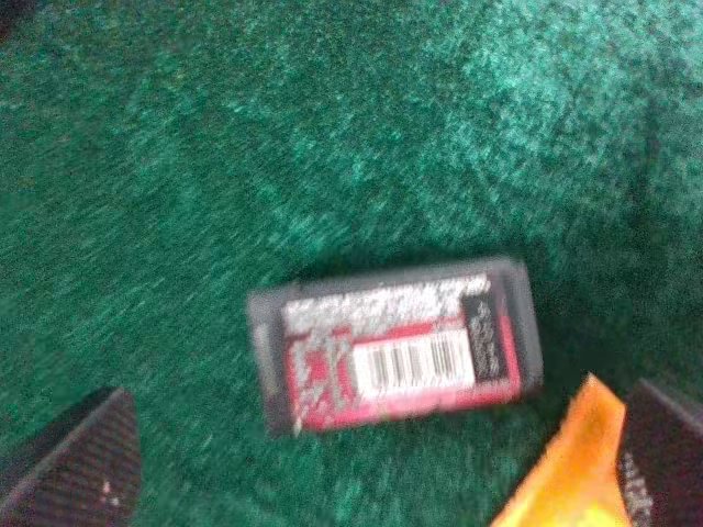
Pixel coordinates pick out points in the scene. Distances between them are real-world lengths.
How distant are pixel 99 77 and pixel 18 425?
0.467ft

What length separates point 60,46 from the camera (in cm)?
28.4

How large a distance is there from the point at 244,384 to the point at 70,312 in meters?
0.070

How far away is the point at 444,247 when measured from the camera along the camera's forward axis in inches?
10.01

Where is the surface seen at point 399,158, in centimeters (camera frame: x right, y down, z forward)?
(1.7, -4.3, 26.5)

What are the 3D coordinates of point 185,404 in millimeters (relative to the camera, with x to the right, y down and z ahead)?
(-61, 49, 238)

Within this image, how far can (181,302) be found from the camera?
249 millimetres

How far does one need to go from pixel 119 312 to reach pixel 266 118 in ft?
0.315

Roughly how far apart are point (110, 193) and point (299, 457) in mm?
125

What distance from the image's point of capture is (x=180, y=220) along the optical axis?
10.20 inches

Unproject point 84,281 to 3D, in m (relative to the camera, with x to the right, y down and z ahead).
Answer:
(-0.102, 0.006, 0.250)

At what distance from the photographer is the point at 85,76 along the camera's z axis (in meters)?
0.280

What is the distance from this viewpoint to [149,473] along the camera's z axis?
0.756 ft

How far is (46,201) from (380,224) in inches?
5.08

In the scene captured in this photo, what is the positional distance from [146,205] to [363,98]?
0.317 ft

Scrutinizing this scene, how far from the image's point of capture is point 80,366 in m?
0.241

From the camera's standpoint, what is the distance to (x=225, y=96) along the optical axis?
0.907 ft

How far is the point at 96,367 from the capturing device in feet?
0.790
